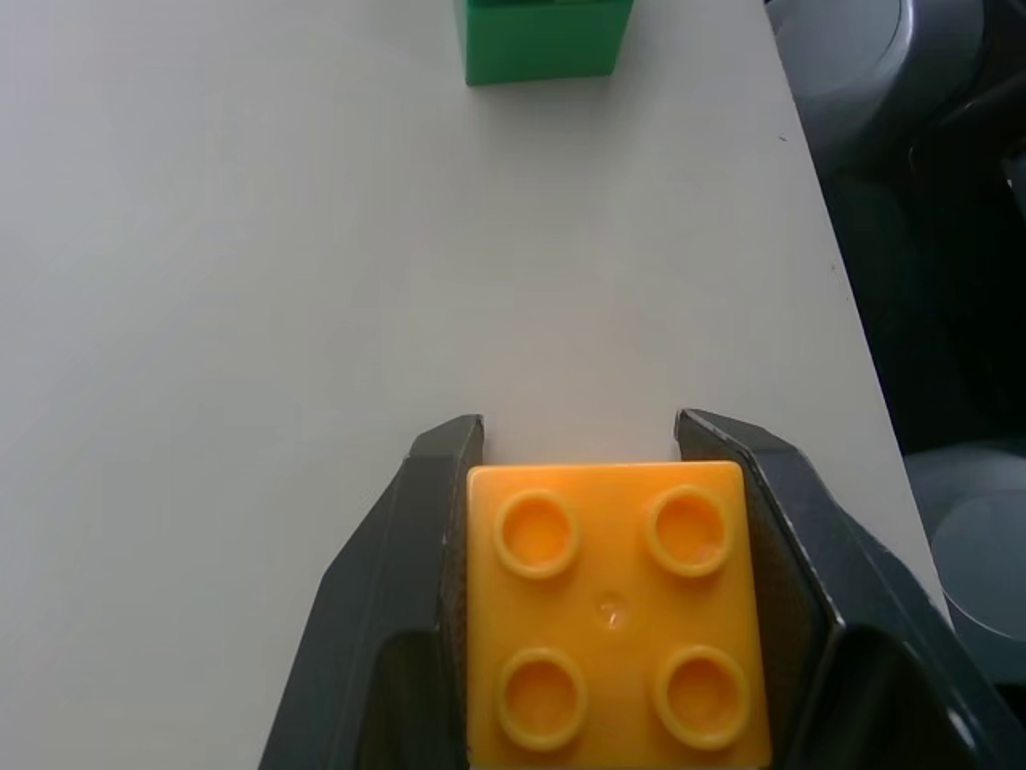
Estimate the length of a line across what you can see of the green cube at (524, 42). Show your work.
Actual size: about 3.0 cm
Edge pixels: (462, 42), (619, 42)
Size in pixels = 619 - 462 = 157 px
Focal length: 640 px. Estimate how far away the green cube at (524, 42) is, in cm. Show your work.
Distance = focal length * actual size / size in pixels = 640 * 3.0 / 157 = 12.2 cm
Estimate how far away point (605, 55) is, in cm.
12.3
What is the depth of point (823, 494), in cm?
7.1
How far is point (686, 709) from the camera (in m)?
0.068
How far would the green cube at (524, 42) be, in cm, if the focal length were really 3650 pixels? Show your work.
Distance = focal length * actual size / size in pixels = 3650 * 3.0 / 157 = 69.7 cm
